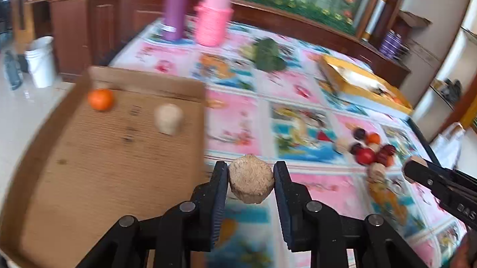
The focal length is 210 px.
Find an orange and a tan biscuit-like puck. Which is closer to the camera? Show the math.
Orange: pixel (100, 98), depth ≈ 22.5 cm
Tan biscuit-like puck: pixel (251, 175), depth ≈ 11.2 cm
Compare the depths: 11.2 < 22.5
Closer: tan biscuit-like puck
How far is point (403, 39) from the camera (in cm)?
135.8
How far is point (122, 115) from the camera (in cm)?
24.7
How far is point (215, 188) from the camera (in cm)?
9.3
